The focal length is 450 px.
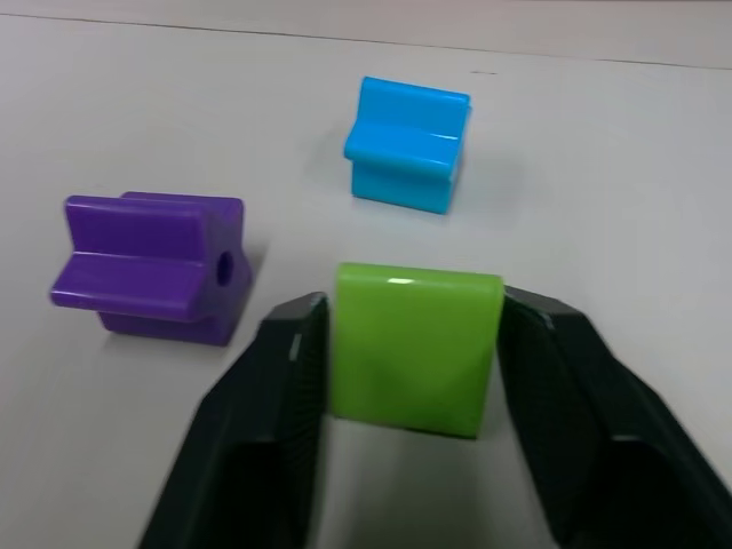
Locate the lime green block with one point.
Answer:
(418,348)

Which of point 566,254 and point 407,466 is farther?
point 566,254

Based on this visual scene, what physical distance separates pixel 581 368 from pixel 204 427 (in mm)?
54

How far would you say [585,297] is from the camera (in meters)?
0.106

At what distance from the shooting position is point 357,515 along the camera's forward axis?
7.8 cm

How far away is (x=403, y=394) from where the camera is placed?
83mm

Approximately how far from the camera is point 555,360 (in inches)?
2.71

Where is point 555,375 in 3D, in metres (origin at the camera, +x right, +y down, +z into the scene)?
(0.029, 0.016, 0.068)

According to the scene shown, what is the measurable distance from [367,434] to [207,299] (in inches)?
1.63

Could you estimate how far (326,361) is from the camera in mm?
88

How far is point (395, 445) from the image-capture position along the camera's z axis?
0.086m

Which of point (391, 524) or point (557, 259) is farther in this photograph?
point (557, 259)

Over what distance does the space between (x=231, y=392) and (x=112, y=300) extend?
0.037 meters

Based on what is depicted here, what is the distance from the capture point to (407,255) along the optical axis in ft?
0.380

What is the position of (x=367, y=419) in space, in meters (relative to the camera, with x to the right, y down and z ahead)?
(0.000, 0.029, 0.086)

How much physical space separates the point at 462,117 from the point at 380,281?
2.31 inches

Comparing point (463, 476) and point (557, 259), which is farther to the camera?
point (557, 259)

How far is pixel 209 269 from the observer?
9.0cm
